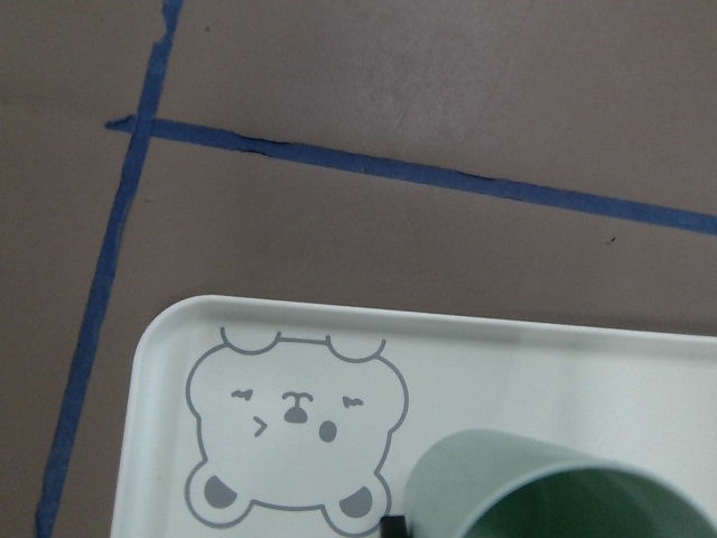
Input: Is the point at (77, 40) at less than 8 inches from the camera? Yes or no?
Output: no
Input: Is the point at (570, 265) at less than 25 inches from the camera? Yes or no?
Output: yes
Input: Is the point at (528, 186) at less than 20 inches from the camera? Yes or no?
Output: yes
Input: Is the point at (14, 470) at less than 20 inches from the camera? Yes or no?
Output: yes
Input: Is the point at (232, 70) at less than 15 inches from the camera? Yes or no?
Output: yes
